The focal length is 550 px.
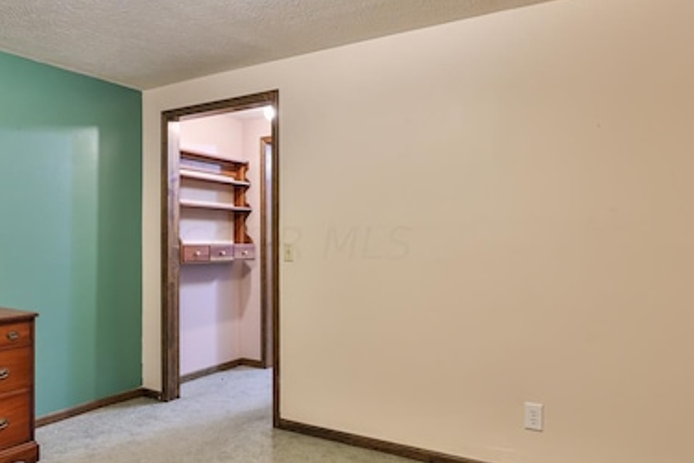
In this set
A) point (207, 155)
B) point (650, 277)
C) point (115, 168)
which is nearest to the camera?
point (650, 277)

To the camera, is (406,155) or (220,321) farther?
(220,321)

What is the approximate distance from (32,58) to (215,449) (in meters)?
2.54

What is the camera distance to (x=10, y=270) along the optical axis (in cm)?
303

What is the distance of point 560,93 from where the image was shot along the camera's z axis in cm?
260

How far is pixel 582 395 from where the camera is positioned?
2.54 meters

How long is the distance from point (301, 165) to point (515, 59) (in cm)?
128

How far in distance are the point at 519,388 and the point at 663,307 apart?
0.70 m

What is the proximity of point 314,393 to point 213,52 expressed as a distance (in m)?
2.11

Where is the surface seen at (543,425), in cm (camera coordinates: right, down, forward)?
(90, 90, 261)

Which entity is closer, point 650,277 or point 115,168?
point 650,277

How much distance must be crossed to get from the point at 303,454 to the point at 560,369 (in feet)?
4.47

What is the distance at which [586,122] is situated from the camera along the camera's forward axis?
2554 millimetres

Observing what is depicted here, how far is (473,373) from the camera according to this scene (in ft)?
9.09

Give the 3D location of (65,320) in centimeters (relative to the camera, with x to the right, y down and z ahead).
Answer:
(-182, 57, 335)

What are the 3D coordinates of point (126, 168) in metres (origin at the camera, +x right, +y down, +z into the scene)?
(-1.60, -0.45, 3.80)

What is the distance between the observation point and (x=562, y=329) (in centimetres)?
258

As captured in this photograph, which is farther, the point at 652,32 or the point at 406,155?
the point at 406,155

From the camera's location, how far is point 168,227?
380 centimetres

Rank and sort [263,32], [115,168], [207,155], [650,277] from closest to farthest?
1. [650,277]
2. [263,32]
3. [115,168]
4. [207,155]

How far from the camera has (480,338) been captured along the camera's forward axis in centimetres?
275

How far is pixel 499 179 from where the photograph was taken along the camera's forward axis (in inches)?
107

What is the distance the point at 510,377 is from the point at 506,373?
23 mm
